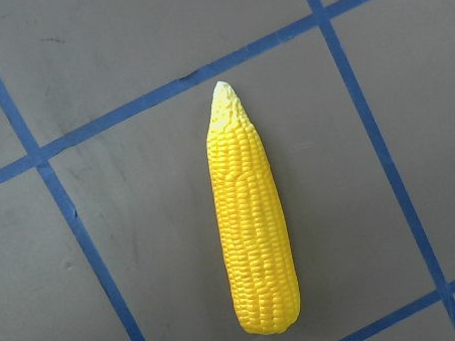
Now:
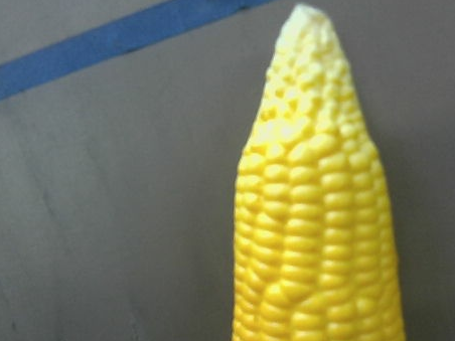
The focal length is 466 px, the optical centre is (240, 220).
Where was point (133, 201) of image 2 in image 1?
[161, 168]
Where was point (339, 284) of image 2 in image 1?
[249, 169]
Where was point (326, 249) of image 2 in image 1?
[242, 159]
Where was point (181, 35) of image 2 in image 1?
[173, 97]
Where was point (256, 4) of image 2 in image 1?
[200, 82]
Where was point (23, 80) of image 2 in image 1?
[107, 124]
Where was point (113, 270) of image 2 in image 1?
[156, 200]
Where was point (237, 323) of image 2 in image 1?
[216, 195]
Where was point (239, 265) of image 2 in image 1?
[213, 174]
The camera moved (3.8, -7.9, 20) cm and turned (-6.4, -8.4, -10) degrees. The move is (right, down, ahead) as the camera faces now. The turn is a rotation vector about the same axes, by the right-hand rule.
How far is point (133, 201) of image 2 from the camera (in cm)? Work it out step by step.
Same point in image 1: (161, 168)
Lens distortion: small
Corrected for the turn = (161, 168) rotated by (6.4, 8.4, 10) degrees = (244, 108)
Parallax in x = 244 − 133 = 111 px
Pixels from centre = 244 − 240 = 4 px
Depth = (focal length × move right − pixels from centre × move ahead) ÷ parallax = (466 × 3.8 − 4 × 20) ÷ 111 = (1770.8 − 80) ÷ 111 = 1690.8 ÷ 111 = 15.2 cm
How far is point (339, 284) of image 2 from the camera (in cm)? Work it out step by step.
Same point in image 1: (249, 169)
Lens distortion: small
Corrected for the turn = (249, 169) rotated by (6.4, 8.4, 10) degrees = (332, 123)
Parallax in y = 123 − 284 = -161 px
Pixels from centre = 123 − 220 = -97 px
Depth = (focal length × move down − pixels from centre × move ahead) ÷ parallax = (466 × (-7.9) − (-97) × 20) ÷ (-161) = (-3681.4 − (-1940)) ÷ (-161) = -1741.4 ÷ (-161) = 10.8 cm
